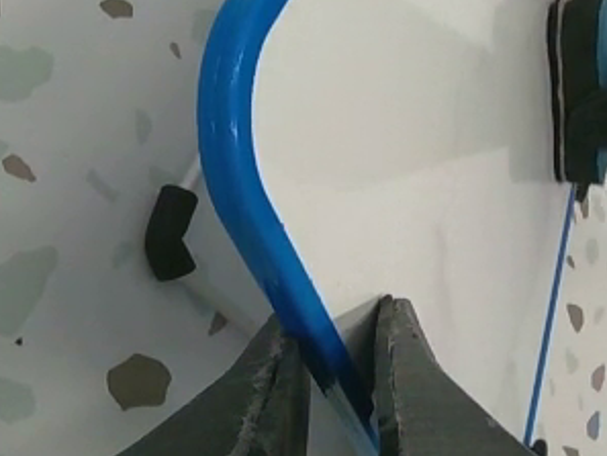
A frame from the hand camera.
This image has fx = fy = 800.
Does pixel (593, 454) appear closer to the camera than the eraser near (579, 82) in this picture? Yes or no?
No
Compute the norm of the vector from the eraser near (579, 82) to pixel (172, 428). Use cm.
Approx. 22.2 cm
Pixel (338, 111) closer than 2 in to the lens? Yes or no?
No
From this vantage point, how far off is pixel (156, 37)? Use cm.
Approx. 23.0 cm
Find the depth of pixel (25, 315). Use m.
Approx. 0.192 m
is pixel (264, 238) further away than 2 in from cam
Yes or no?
Yes
